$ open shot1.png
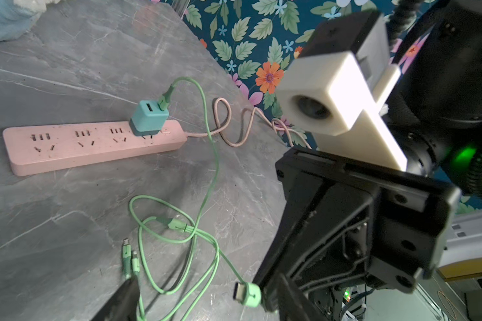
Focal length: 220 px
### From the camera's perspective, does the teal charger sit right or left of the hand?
Left.

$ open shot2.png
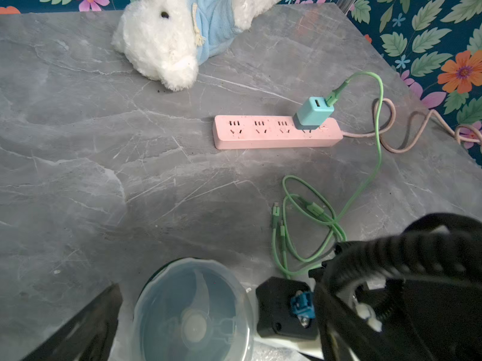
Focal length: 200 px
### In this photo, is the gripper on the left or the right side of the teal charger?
Left.

